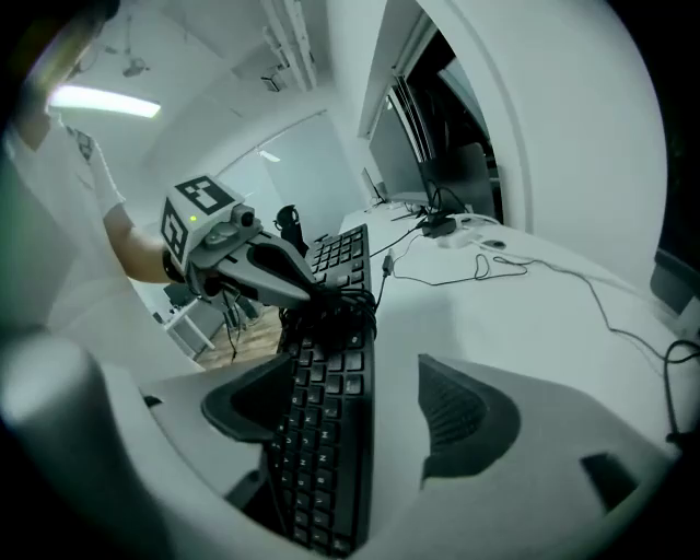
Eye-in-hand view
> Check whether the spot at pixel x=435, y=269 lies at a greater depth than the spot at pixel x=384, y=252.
no
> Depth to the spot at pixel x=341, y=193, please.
~93.8 in
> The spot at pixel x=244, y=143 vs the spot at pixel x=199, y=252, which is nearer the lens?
the spot at pixel x=199, y=252
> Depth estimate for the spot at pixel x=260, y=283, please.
~5.8 in
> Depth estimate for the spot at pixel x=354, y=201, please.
~96.2 in
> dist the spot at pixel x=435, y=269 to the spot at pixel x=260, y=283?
~14.0 in
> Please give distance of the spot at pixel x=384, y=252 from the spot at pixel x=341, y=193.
~86.0 in
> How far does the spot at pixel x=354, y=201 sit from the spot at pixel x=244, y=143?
~82.7 in
